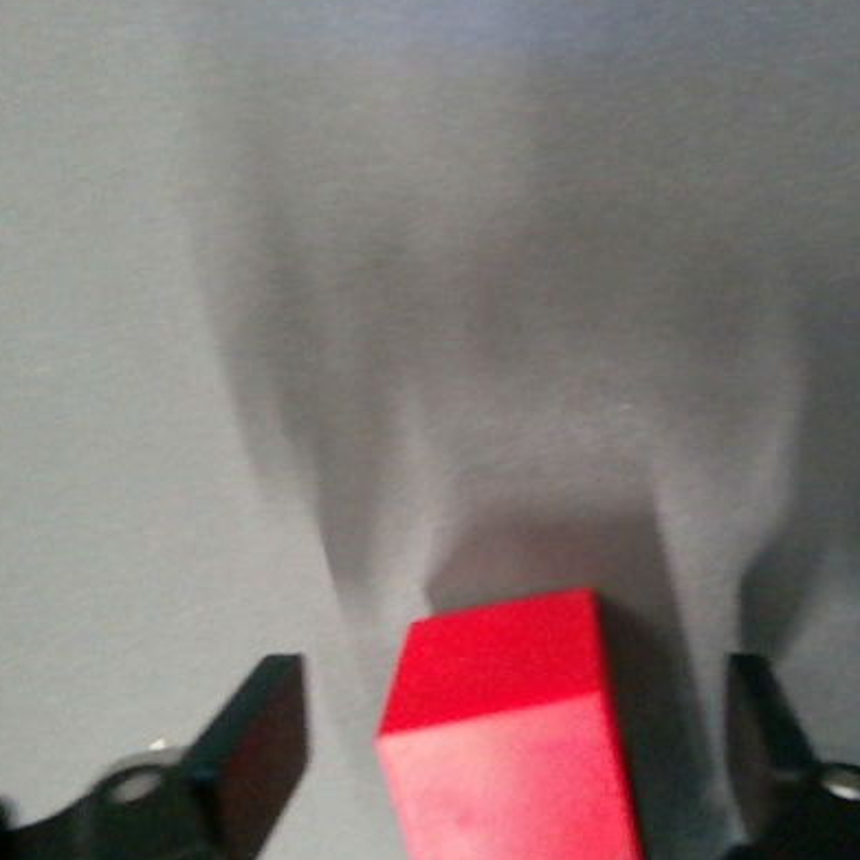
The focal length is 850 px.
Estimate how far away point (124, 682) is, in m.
0.171
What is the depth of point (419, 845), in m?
0.123
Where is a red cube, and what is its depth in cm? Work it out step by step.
Position in the image: (500, 735)
Edge pixels: (385, 776), (618, 732)
Apparent size = √((618 − 385)² + (776 − 732)²) = 237 px
Actual size ≈ 3.4 cm
Distance = focal length × actual size ÷ apparent size = 850 × 3.4 ÷ 237 = 12.2 cm
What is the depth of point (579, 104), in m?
0.124
